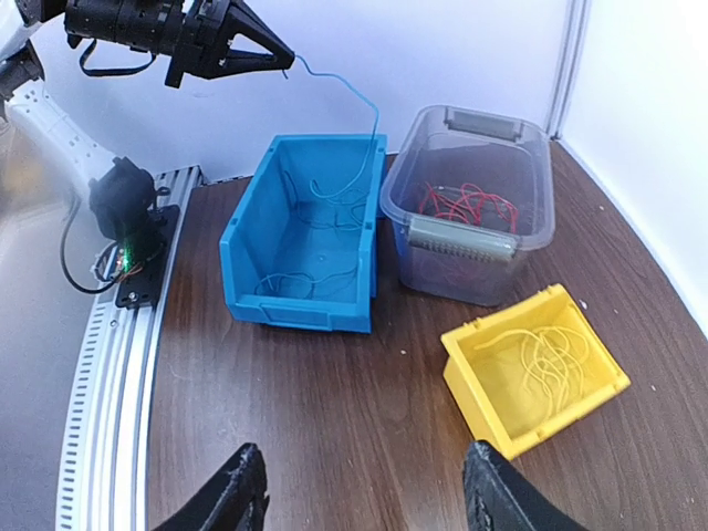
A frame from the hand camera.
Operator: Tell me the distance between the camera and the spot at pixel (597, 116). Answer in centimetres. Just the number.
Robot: 55.3
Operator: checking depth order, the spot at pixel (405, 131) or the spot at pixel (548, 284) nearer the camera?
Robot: spot at pixel (548, 284)
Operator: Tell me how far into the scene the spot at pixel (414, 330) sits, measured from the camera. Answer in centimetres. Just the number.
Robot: 40.8
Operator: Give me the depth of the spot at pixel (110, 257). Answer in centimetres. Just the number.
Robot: 51.1
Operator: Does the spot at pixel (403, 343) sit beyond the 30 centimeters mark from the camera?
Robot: yes
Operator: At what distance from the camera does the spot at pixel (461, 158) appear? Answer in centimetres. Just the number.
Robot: 51.6
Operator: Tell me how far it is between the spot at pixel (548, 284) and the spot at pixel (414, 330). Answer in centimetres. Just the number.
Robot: 18.6
